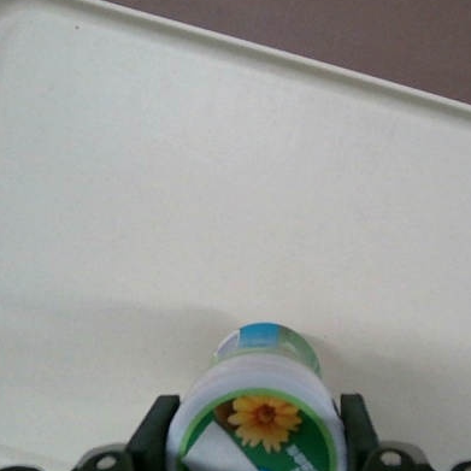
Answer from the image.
The yellow flower at column 263, row 419 stays put; if you carried the tray at column 147, row 184 there, would you move it right or left across the image?
Right
If a person carried the yellow flower at column 263, row 419 to the tray at column 147, row 184, would they be moving it farther from the camera or closer to the camera?
Farther
width of the yellow flower at column 263, row 419 more than 3 centimeters?
No
